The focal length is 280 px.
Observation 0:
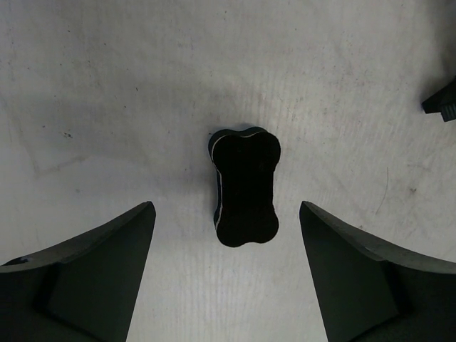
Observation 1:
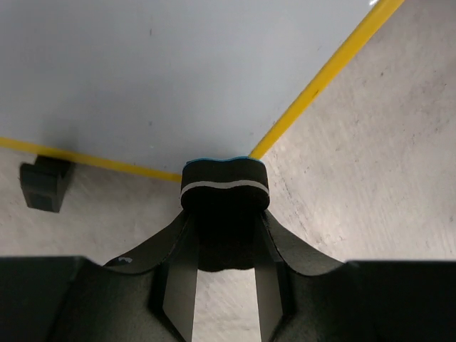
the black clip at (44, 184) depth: 11cm
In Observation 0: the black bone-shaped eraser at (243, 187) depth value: 16cm
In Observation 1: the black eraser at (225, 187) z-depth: 12cm
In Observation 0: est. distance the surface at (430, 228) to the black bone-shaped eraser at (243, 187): 17cm
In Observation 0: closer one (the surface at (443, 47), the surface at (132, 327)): the surface at (443, 47)
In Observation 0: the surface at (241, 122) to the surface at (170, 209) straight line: 7cm
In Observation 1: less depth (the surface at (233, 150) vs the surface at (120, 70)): the surface at (120, 70)
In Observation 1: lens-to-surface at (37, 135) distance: 12cm
